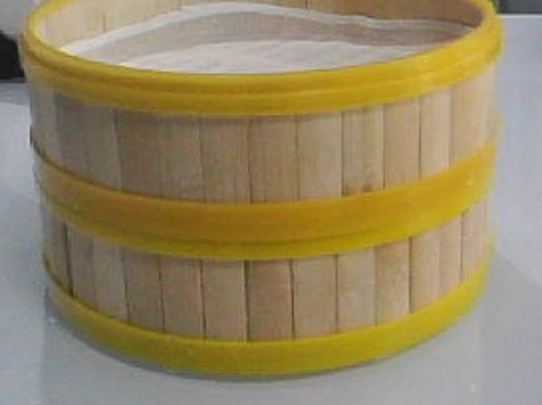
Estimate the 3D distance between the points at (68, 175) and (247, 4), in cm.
19.6
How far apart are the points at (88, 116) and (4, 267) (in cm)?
15.5
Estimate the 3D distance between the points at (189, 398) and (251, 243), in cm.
7.0
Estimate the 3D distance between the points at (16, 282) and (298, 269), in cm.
17.3
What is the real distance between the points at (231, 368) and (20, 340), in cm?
10.4
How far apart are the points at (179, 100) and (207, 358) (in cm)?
10.8
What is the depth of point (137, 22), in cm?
52.9
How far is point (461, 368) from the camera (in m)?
0.413
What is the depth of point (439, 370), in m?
0.413
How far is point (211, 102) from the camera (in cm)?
35.8
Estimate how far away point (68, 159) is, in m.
0.397
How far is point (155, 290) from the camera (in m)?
0.394
